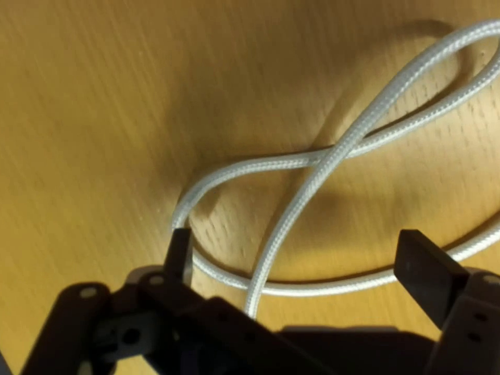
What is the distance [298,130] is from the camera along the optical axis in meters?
0.17

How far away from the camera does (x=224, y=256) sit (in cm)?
19.2

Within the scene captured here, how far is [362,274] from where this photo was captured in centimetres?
19.3

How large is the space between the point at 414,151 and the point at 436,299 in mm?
68

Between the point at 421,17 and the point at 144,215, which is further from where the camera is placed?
the point at 144,215

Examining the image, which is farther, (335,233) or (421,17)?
(335,233)

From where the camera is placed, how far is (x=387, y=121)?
173 millimetres

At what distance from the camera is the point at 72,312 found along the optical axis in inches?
3.74

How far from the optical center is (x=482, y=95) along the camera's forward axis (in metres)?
0.17

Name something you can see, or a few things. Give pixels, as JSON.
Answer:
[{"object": "looped rope", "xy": [331, 287]}]

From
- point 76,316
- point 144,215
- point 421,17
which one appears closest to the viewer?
point 76,316

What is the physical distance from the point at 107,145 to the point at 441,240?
164 mm

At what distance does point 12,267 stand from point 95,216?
0.186 ft

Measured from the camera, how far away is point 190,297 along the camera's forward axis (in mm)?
103

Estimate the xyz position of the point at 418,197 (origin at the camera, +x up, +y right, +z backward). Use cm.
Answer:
(-0.4, 7.7, -18.1)

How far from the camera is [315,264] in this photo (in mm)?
192

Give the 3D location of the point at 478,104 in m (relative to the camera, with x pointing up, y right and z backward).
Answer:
(0.035, 0.097, -0.170)

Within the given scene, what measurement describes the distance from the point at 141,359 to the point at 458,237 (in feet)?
0.58
